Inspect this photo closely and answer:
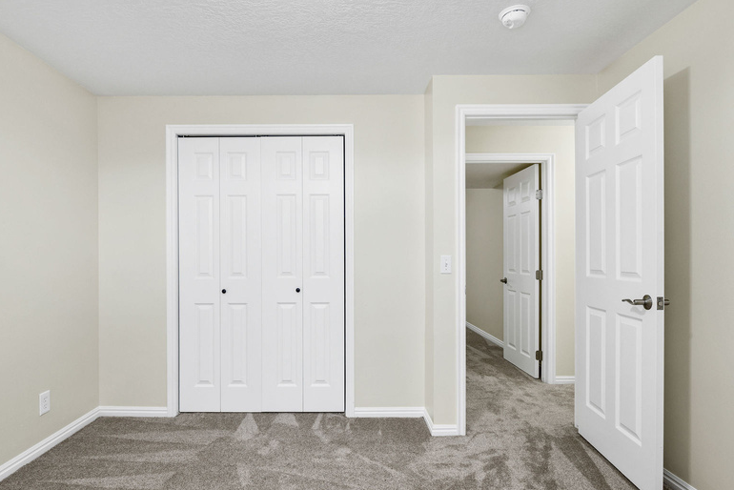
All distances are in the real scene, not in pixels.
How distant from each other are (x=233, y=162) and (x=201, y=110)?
0.44 metres

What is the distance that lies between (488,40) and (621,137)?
2.87 feet

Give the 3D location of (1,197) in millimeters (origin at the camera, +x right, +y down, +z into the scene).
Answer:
(-1955, -249, 2054)

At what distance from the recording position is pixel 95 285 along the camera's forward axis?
283 cm

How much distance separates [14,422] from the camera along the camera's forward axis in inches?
82.0

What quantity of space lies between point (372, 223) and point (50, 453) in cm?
249

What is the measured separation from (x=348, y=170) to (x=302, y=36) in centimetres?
99

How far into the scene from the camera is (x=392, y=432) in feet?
8.63

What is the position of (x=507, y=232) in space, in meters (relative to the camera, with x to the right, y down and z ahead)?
(1.60, -0.14, 4.61)

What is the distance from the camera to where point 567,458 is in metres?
2.29

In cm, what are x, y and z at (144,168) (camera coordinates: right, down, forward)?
(-165, -56, 289)

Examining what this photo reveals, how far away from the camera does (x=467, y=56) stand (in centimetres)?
242

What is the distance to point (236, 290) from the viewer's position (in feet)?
9.68

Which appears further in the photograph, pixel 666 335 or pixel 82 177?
pixel 82 177

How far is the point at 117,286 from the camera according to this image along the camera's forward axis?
2868 millimetres

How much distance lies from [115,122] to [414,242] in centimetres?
237

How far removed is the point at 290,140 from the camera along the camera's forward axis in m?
2.98

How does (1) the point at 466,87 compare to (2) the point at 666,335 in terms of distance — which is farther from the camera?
(1) the point at 466,87

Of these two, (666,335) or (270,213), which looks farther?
(270,213)

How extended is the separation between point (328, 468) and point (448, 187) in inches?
73.1

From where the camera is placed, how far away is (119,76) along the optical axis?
2.57m
